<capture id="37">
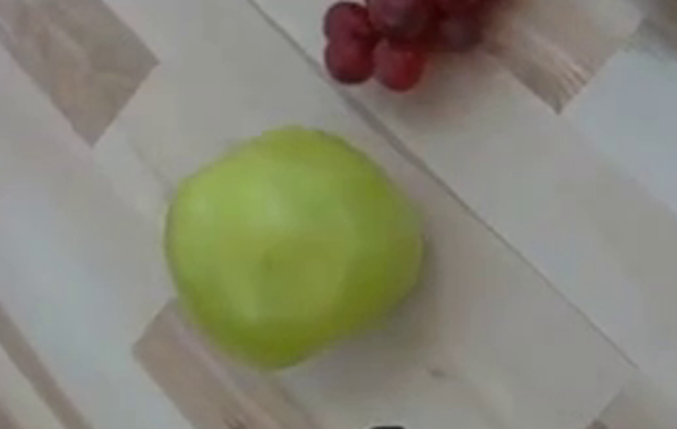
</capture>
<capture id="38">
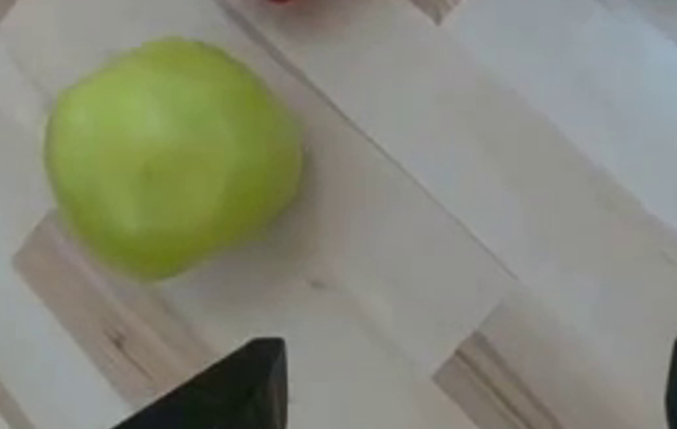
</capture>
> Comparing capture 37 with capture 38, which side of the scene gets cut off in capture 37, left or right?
Right.
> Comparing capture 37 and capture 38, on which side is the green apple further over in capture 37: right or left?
Right.
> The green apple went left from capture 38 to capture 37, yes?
No.
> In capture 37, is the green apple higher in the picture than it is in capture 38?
No.
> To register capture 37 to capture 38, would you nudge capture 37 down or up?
Up.
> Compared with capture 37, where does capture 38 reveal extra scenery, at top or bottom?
Bottom.
